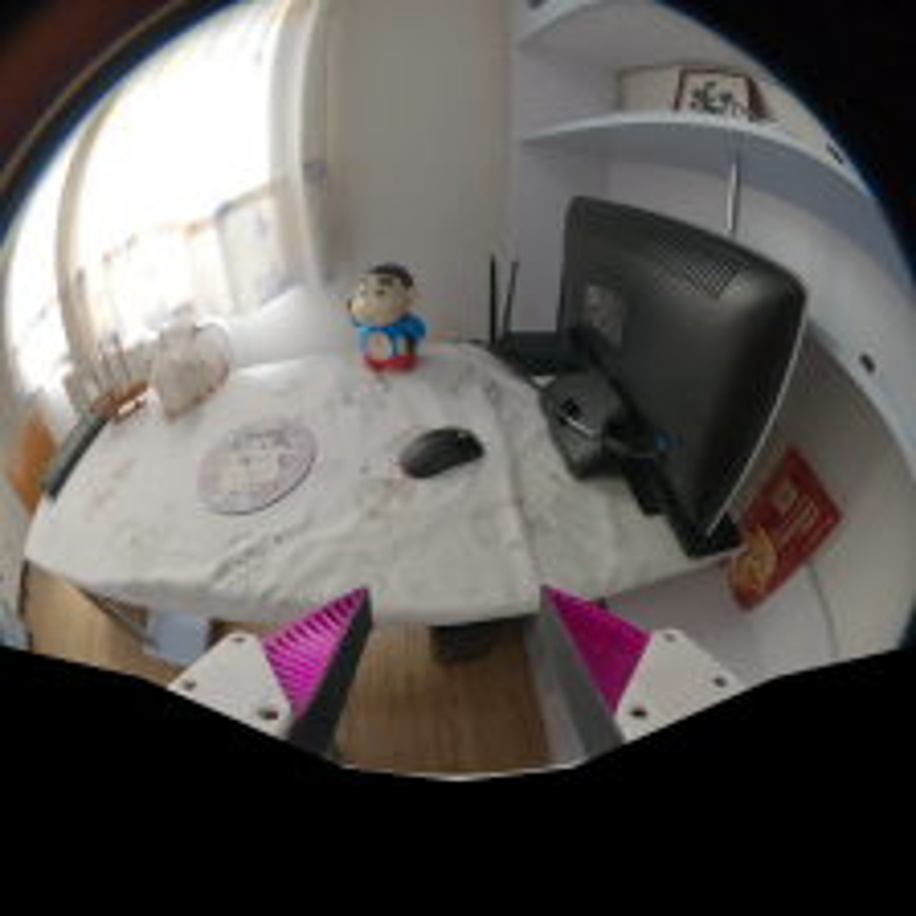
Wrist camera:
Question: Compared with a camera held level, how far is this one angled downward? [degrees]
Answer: roughly 44 deg

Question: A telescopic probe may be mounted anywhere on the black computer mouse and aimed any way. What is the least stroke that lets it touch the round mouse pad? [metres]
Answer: roughly 0.15 metres

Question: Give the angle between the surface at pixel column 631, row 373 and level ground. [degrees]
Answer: roughly 72 deg

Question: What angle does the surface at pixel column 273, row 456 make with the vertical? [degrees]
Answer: roughly 88 deg

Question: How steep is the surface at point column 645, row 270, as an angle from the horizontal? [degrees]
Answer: roughly 85 deg

